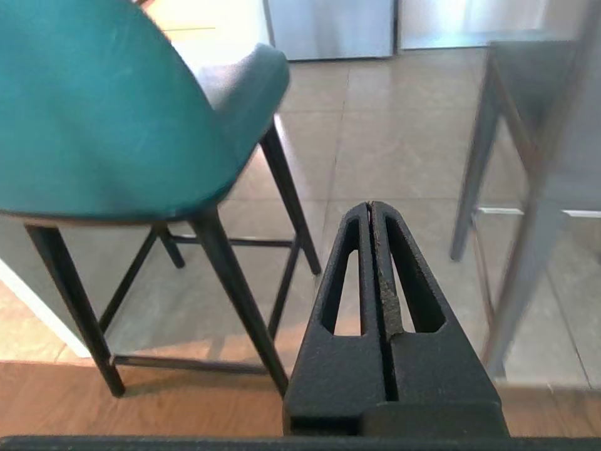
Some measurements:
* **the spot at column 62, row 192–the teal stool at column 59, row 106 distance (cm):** 13.0
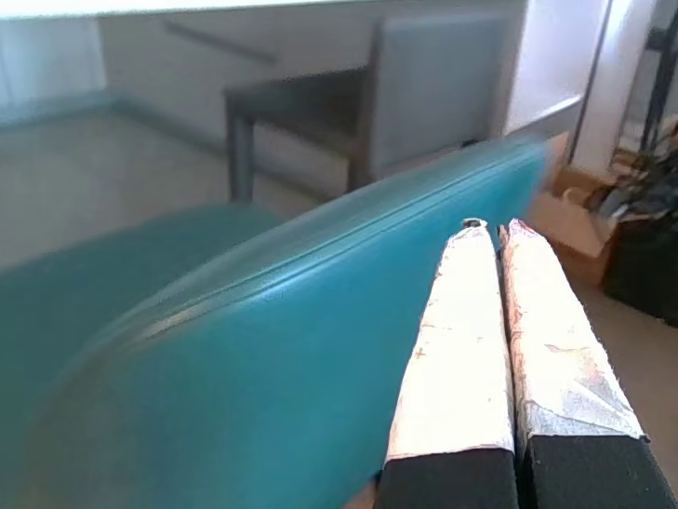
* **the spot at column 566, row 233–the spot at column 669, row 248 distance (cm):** 29.0
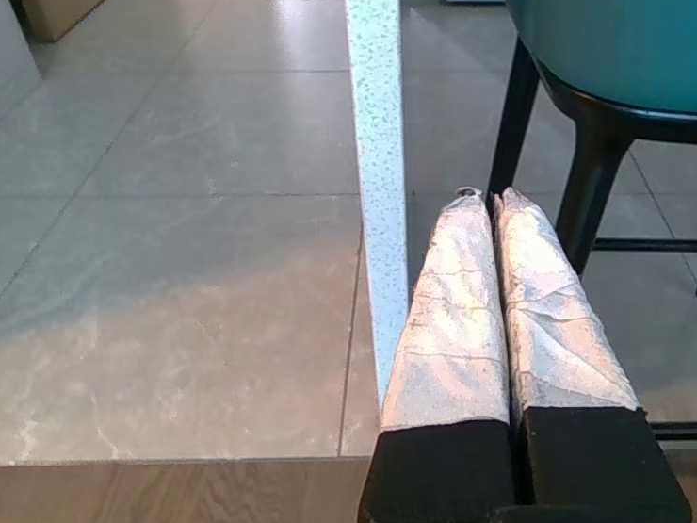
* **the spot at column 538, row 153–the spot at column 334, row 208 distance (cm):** 48.7
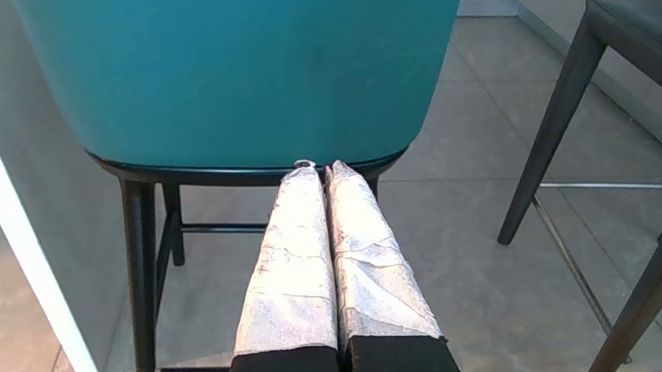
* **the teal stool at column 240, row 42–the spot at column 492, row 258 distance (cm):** 95.0
